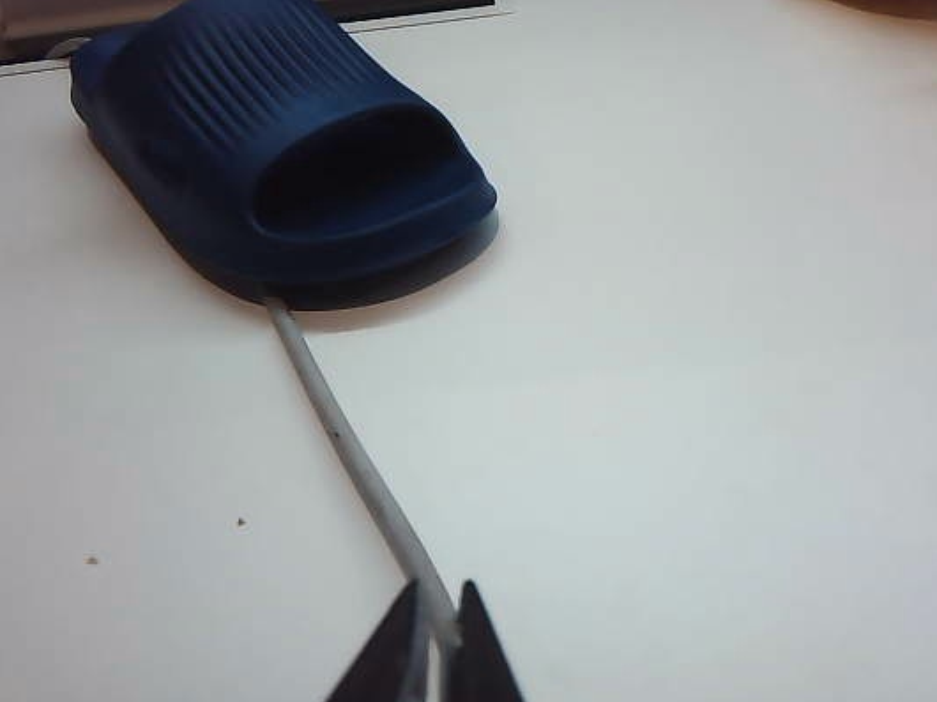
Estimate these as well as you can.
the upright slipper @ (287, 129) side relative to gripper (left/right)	left
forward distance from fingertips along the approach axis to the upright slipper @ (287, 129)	22.9 centimeters
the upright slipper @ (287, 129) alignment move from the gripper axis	left 8.4 centimeters, down 3.1 centimeters
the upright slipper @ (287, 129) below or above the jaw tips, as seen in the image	above
